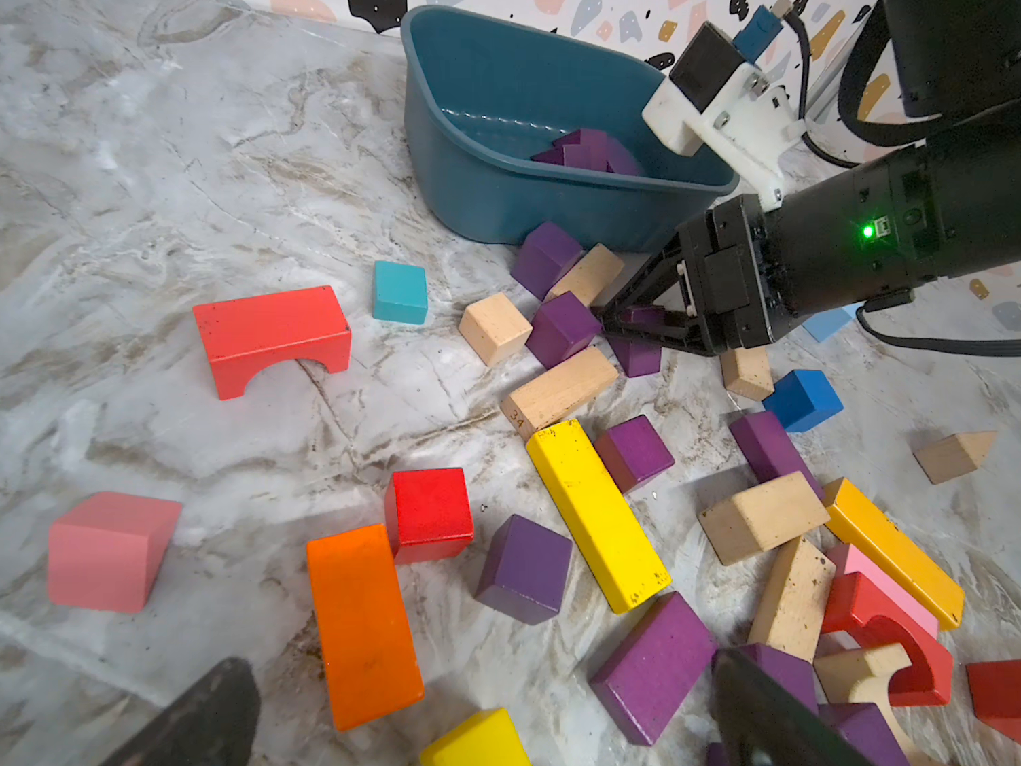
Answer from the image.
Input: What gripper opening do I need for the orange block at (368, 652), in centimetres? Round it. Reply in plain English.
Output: The orange block at (368, 652) is approximately 3 centimetres in width.
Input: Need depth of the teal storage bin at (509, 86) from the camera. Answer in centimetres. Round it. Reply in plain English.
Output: Measured from the camera, the teal storage bin at (509, 86) is 35 centimetres away.
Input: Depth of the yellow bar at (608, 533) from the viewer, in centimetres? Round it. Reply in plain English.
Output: From where the picture was taken, the yellow bar at (608, 533) is about 22 centimetres away.
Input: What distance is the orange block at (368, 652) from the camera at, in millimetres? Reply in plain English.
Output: Looking through the camera, the orange block at (368, 652) is about 152 millimetres away.
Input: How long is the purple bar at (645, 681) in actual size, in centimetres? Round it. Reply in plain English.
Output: The physical length of the purple bar at (645, 681) comes to roughly 6 centimetres.
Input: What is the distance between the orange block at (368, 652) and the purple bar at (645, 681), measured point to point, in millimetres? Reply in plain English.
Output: Going straight from the orange block at (368, 652) to the purple bar at (645, 681) covers 116 millimetres.
